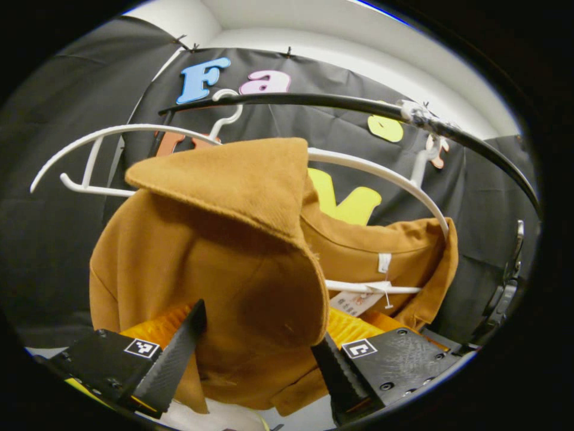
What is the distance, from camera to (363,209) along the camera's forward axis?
0.652m

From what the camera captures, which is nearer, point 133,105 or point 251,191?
point 251,191

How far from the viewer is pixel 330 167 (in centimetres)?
66.1

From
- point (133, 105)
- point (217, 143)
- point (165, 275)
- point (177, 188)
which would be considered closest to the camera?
point (177, 188)

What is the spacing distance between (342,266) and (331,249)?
0.019 m

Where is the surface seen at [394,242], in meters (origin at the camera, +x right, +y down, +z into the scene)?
(0.095, 0.025, 0.148)

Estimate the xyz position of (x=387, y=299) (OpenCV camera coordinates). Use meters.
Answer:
(0.098, 0.087, 0.146)

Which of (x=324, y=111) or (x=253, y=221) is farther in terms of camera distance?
(x=324, y=111)

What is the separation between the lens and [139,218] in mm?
85

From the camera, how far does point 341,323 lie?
0.093 metres

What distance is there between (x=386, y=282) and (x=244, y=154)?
0.156m

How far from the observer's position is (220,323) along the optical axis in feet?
0.323

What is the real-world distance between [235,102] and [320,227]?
0.204 meters

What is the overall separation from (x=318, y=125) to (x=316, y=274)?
28.58 inches

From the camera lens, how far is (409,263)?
0.147 metres

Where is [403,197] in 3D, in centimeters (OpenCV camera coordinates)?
(45.5, -8.0, 64.2)

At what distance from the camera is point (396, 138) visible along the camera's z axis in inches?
25.00

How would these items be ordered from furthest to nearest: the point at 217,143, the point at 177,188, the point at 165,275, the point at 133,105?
the point at 133,105, the point at 217,143, the point at 165,275, the point at 177,188

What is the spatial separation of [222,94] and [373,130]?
65.5 cm

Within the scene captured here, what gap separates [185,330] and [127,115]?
3.026 ft

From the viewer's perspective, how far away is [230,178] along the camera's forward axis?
70 mm

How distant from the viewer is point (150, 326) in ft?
0.229

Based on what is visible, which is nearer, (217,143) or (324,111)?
(217,143)
